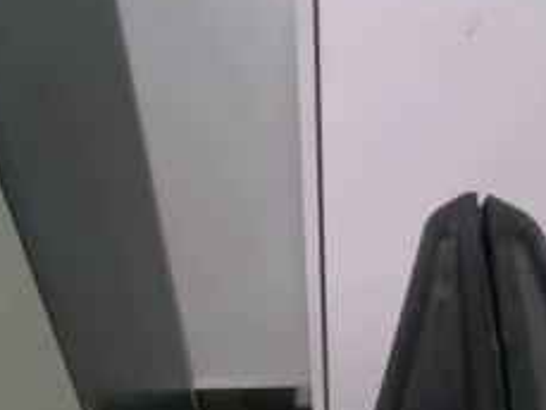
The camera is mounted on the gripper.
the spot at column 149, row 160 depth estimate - 79.0 cm
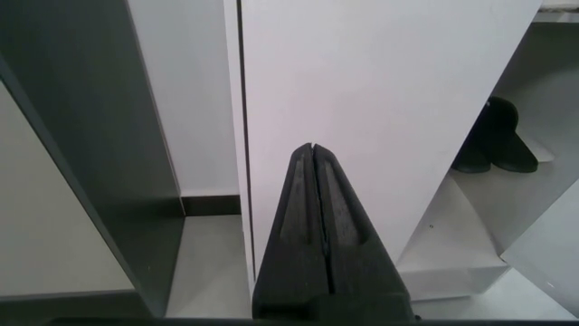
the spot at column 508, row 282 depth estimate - 65.4 cm
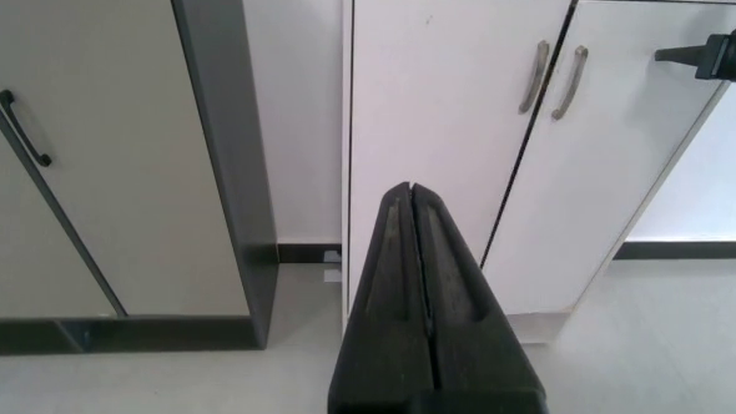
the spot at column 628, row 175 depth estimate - 61.1 cm
